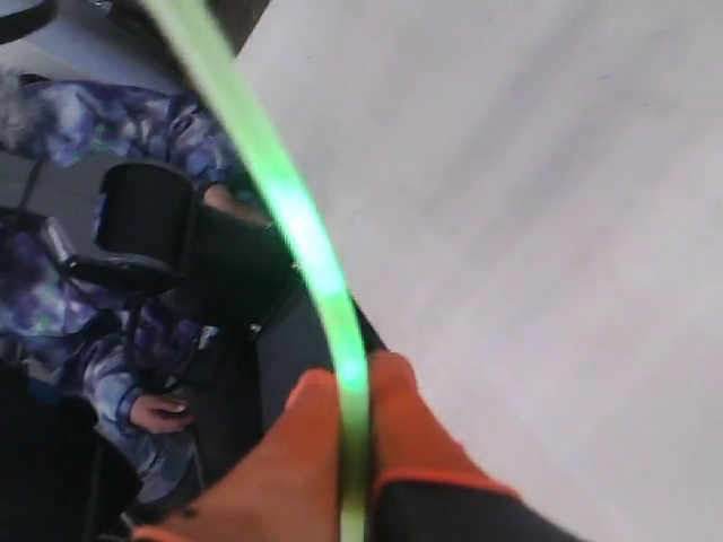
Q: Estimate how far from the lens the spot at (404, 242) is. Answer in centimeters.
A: Around 43.2 cm.
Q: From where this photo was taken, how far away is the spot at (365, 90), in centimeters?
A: Around 55.1 cm.
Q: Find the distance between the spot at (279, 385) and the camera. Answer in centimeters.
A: Around 45.7 cm.
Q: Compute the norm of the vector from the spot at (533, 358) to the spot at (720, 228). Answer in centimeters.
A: Around 11.4 cm.
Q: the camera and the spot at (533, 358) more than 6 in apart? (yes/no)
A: Yes.
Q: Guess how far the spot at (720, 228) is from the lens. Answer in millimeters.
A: Around 271 mm.
